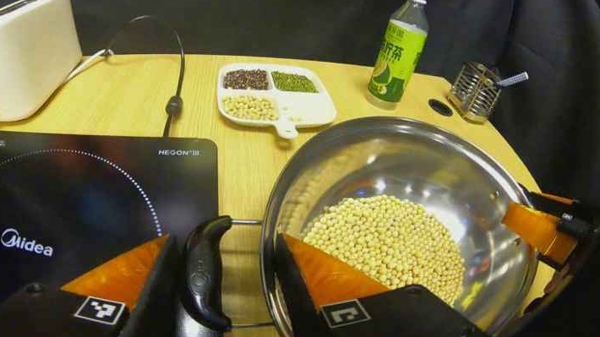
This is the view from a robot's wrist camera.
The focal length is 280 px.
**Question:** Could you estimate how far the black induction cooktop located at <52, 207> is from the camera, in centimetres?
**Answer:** Roughly 12.5cm.

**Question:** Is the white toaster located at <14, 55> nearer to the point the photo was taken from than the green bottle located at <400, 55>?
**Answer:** yes

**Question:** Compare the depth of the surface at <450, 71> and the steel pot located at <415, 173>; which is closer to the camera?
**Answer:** That would be the steel pot located at <415, 173>.

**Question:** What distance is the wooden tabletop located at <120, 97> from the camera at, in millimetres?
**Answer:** The wooden tabletop located at <120, 97> sits about 284mm away.

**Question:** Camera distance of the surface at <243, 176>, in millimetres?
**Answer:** It's about 240mm away.

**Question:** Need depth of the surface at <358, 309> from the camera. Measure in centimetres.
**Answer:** Roughly 8.2cm.

